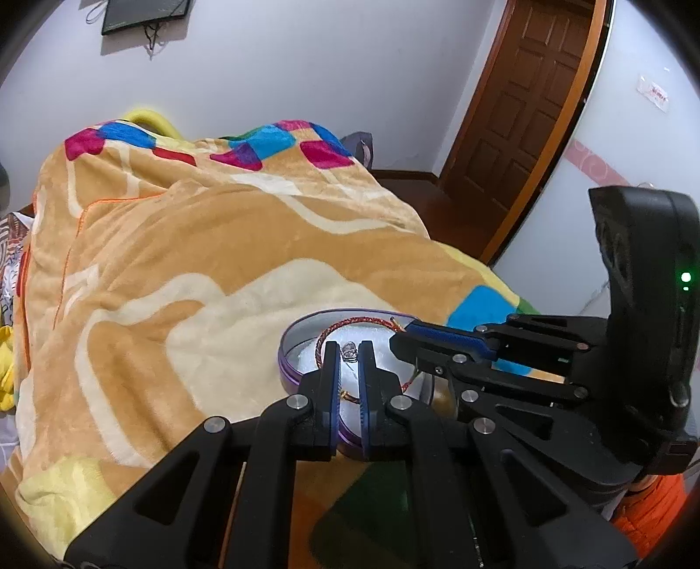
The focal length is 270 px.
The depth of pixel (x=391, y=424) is 7.2 cm.
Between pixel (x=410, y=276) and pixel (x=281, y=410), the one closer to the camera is pixel (x=281, y=410).
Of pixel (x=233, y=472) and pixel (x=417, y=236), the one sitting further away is pixel (x=417, y=236).
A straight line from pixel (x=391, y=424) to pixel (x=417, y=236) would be 28.3 cm long.
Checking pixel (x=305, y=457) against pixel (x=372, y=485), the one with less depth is pixel (x=305, y=457).
